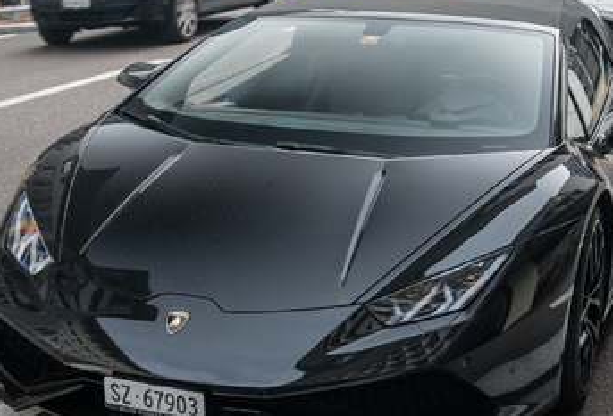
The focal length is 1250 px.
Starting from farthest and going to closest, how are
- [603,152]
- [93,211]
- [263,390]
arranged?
1. [603,152]
2. [93,211]
3. [263,390]

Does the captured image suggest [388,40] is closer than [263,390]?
No

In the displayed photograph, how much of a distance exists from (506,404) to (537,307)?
30 centimetres

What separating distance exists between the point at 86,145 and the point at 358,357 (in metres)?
1.66

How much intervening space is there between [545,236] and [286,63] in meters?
1.52

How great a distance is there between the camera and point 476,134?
14.3 ft

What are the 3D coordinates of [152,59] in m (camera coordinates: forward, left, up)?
(13.73, 1.69, 1.63)

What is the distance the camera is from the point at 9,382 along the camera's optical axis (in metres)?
3.77

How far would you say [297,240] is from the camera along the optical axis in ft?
12.1

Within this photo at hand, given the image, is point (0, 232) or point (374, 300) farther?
point (0, 232)

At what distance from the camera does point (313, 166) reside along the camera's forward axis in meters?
4.08

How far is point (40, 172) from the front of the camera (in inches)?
174

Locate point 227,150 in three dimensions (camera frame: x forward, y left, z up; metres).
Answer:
(4.27, 0.27, 0.20)

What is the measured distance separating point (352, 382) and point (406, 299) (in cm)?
31

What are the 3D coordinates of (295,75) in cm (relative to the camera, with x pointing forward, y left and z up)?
(481, 4, 51)

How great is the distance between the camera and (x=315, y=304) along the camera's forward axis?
136 inches

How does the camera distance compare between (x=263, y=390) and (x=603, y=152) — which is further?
(x=603, y=152)

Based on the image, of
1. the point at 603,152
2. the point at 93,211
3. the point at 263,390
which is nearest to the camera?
the point at 263,390

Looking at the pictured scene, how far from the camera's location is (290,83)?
4.79m

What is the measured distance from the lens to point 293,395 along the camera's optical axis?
3.31 metres

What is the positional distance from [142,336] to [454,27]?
208cm

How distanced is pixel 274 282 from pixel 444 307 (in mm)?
489

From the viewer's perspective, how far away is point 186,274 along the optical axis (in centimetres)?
364
